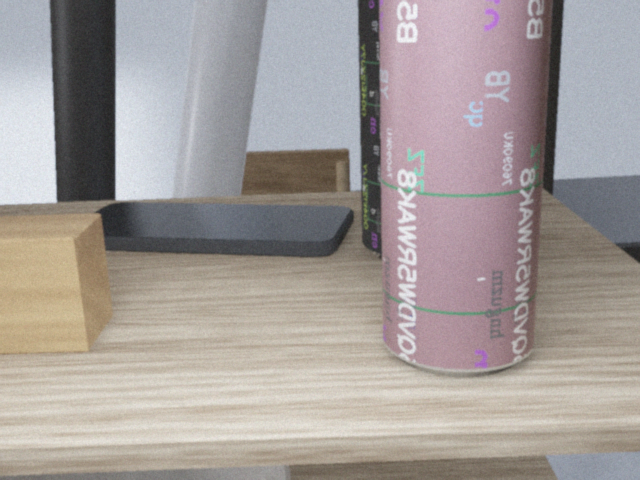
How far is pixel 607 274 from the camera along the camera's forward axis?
0.34m

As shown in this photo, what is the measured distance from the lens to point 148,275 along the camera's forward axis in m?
0.36

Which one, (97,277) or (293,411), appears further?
(97,277)

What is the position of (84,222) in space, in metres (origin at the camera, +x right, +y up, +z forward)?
(-0.089, 0.007, 0.286)

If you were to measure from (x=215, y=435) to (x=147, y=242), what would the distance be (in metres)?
0.19

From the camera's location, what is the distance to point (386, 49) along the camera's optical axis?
0.770 feet

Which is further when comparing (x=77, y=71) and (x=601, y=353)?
(x=77, y=71)

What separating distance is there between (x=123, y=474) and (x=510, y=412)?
1.111 ft

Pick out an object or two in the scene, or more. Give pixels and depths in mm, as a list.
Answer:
- phone [225,228]: 404 mm

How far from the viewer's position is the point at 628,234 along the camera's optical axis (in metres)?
3.94

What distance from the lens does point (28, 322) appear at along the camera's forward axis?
0.908 feet

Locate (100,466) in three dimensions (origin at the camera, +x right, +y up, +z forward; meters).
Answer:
(-0.064, -0.066, 0.222)

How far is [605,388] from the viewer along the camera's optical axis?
242 millimetres

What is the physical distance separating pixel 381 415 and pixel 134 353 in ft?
0.33

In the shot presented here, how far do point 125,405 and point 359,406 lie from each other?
74mm

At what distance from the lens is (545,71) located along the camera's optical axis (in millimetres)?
231

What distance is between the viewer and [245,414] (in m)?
0.23
